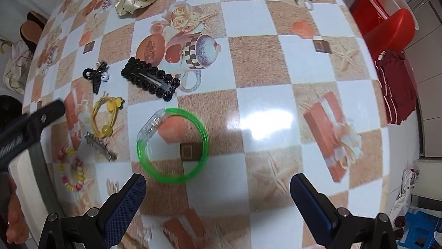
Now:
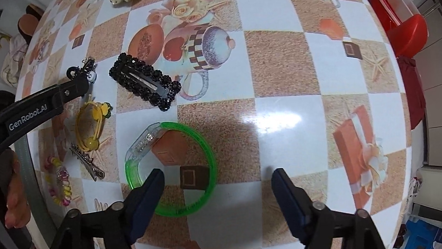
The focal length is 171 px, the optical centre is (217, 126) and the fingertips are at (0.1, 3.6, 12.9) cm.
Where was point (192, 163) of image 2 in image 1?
[190, 140]
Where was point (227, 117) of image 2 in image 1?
[215, 103]
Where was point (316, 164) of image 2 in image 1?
[290, 139]
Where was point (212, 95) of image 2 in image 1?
[204, 87]
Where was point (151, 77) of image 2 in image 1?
[157, 75]
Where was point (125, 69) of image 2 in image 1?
[135, 70]
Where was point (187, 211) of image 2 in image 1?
[185, 178]
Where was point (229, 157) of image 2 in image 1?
[218, 134]
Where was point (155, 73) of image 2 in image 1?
[160, 72]
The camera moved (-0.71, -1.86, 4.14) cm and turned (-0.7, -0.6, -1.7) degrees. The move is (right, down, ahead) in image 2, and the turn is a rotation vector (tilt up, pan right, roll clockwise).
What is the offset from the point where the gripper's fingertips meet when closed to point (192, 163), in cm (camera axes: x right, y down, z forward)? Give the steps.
In image 1: (190, 140)
Lens distortion: small
Corrected for the turn = (190, 140) rotated by (0.7, 0.6, 1.7) degrees = (191, 137)
Shift in y = 137 - 163 = -26 px
Pixels from centre = 137 - 126 = 11 px
Depth = (focal length × move down - pixels from centre × move ahead) / shift = (171 × (-1.86) - 11 × 4.14) / (-26) = (-318.06 - 45.54) / (-26) = -363.6 / (-26) = 14.0 cm
Right of the camera = (x - centre x) × depth / focal length = (192 - 217) × 14.0 / 171 = -2.0 cm
Down from the camera = (y - centre y) × depth / focal length = (163 - 126) × 14.0 / 171 = 3.0 cm
Offset = (right, down, depth) - fingertips = (-2.0, 3.0, 14.0) - (0.1, 3.6, 12.9) = (-2.1, -0.6, 1.1) cm
Would the fingertips close on that exact spot? maybe
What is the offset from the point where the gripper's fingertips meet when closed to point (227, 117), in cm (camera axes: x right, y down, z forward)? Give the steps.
In image 1: (215, 103)
Lens distortion: small
Corrected for the turn = (215, 103) rotated by (0.7, 0.6, 1.7) degrees = (218, 101)
Shift in y = 101 - 117 = -16 px
Pixels from centre = 101 - 126 = -25 px
Depth = (focal length × move down - pixels from centre × move ahead) / shift = (171 × (-1.86) - (-25) × 4.14) / (-16) = (-318.06 - (-103.5)) / (-16) = -214.56 / (-16) = 13.4 cm
Right of the camera = (x - centre x) × depth / focal length = (227 - 217) × 13.4 / 171 = 0.8 cm
Down from the camera = (y - centre y) × depth / focal length = (117 - 126) × 13.4 / 171 = -0.7 cm
Offset = (right, down, depth) - fingertips = (0.8, -0.7, 13.4) - (0.1, 3.6, 12.9) = (0.7, -4.3, 0.5) cm
Would the fingertips close on that exact spot? no
